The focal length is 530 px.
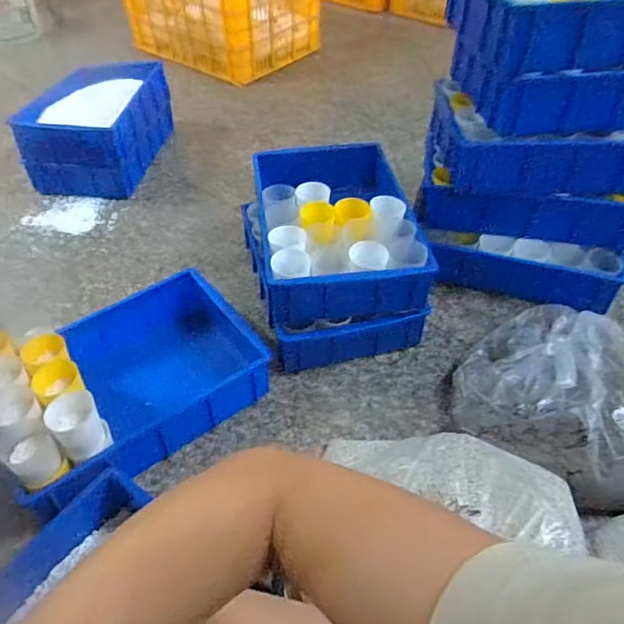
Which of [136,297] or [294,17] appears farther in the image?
[294,17]

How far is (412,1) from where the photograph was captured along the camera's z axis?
2214 mm

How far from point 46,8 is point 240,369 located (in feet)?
7.213

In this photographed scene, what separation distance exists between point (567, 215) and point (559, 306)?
0.647ft

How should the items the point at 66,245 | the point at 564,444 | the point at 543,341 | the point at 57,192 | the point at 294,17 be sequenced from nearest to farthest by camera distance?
the point at 564,444 → the point at 543,341 → the point at 66,245 → the point at 57,192 → the point at 294,17

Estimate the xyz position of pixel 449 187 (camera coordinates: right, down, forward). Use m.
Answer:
(0.262, -0.238, 1.015)

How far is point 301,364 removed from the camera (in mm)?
949

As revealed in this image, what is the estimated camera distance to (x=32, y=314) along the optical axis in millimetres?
1022

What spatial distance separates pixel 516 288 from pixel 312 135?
774 millimetres

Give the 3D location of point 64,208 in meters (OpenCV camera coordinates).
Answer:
(-0.609, -0.253, 1.265)

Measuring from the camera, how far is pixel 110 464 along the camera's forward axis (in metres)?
0.744

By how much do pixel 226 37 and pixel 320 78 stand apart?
35.2 centimetres

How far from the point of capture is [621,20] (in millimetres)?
815

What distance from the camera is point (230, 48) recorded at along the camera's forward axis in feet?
5.537

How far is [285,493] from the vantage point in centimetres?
30.6

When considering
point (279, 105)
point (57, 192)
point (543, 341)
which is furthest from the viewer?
point (279, 105)

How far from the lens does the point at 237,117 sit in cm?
160.3

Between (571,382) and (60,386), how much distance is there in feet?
2.406

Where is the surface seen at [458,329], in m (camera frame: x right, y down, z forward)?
(0.275, 0.030, 1.029)

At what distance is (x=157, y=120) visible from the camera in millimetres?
1400

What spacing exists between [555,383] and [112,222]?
0.983m

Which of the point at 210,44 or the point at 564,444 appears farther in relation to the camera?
the point at 210,44

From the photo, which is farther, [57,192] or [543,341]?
[57,192]
